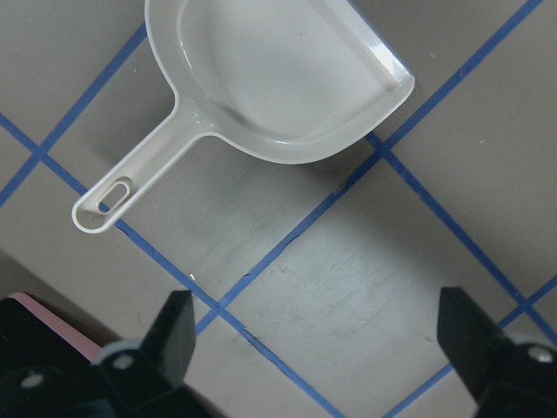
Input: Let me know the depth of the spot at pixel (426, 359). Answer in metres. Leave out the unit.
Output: 0.431
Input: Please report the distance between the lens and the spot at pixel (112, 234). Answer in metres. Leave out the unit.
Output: 0.411
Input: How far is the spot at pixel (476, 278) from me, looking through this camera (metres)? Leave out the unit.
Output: 0.419
